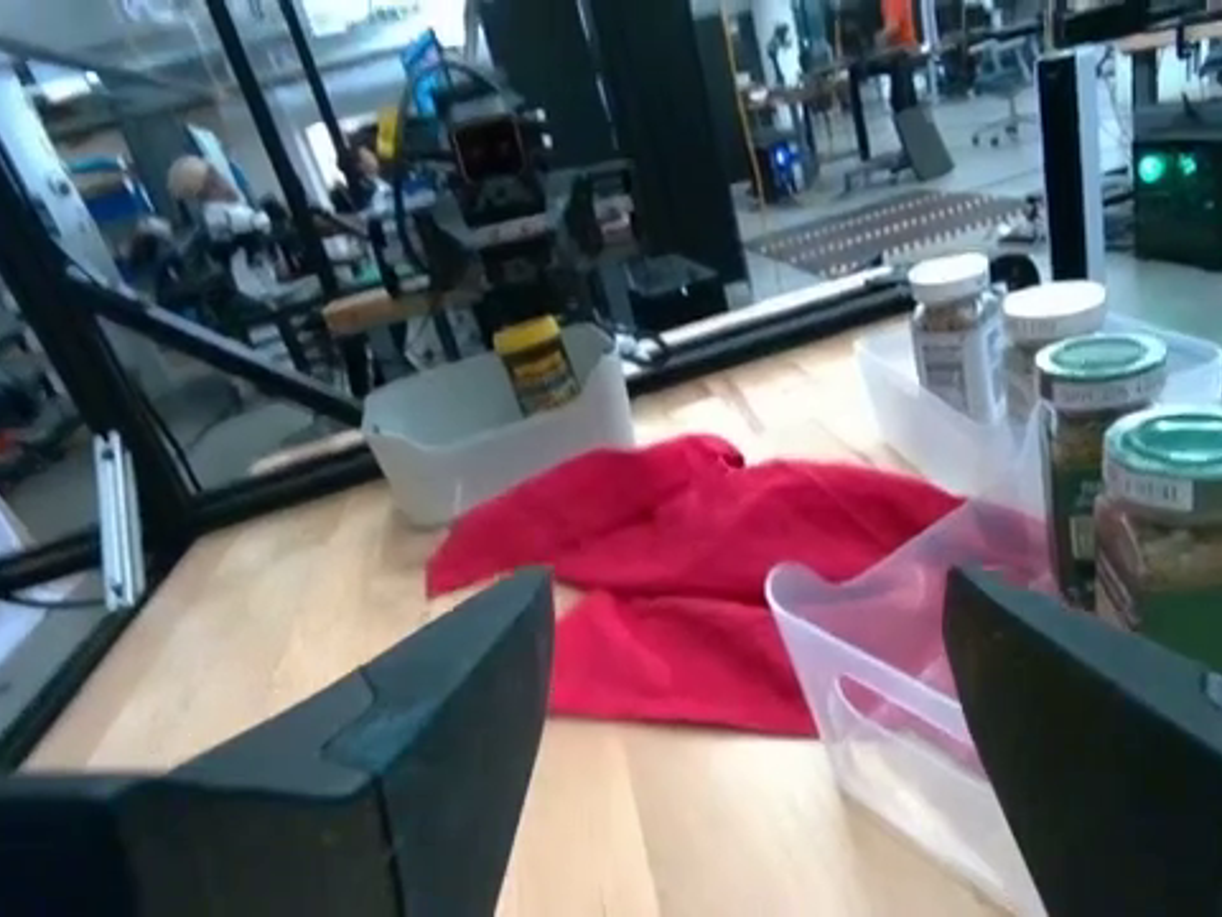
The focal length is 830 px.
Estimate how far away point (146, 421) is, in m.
0.68
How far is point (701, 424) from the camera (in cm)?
65.9
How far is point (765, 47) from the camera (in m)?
4.63
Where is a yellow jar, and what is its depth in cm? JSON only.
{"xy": [530, 362], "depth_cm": 60.2}
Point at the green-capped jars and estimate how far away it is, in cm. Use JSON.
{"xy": [1187, 551], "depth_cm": 22.9}
